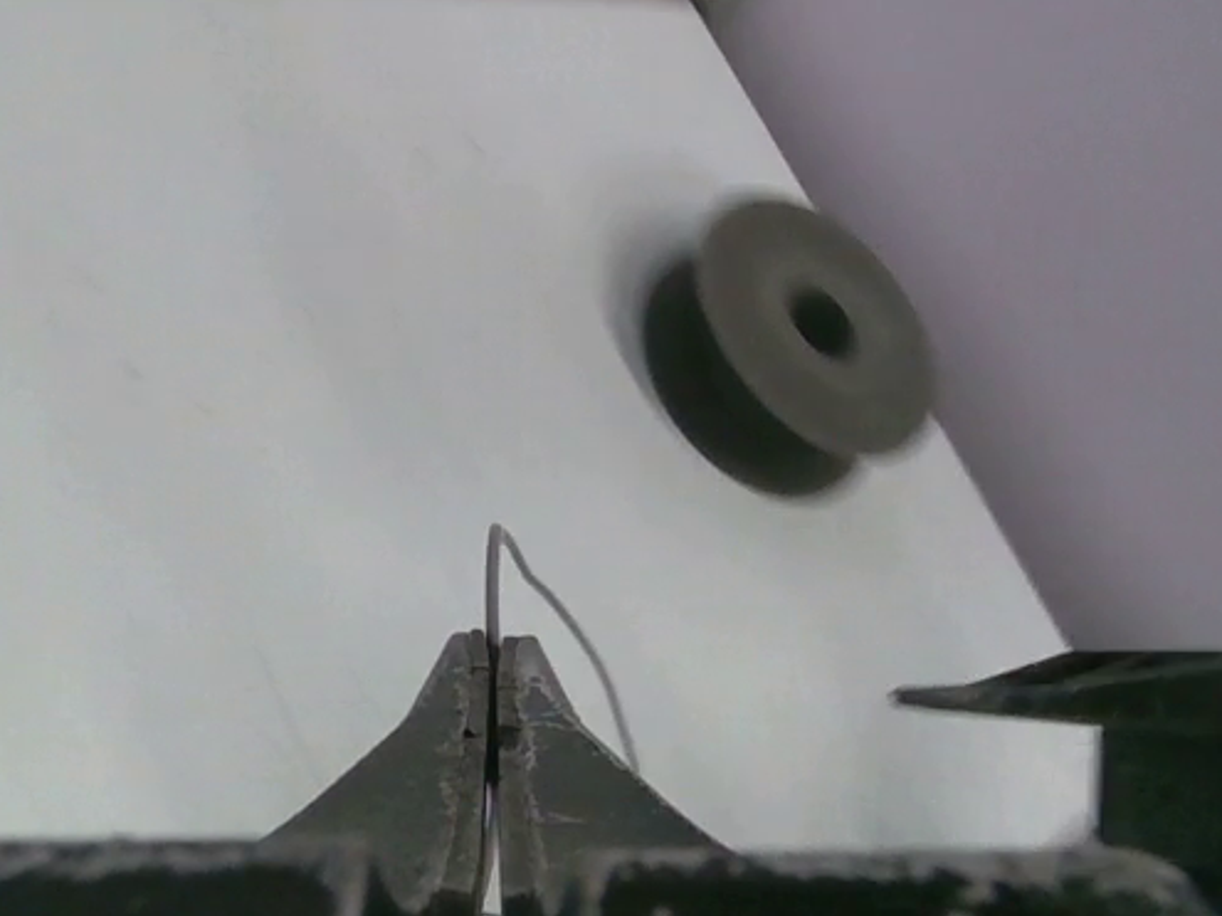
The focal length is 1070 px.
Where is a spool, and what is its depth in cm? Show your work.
Position in the image: (788, 351)
Edges: (692, 257), (885, 451)
Apparent size = √((885 - 692)² + (451 - 257)²) = 274 px
Physical size ≈ 17.0 cm
Distance from the camera = focal length · physical size / apparent size = 1070 · 17.0 / 274 = 66.4 cm
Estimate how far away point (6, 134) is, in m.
0.54
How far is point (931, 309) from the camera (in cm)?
86.5
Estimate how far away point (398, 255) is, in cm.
62.6
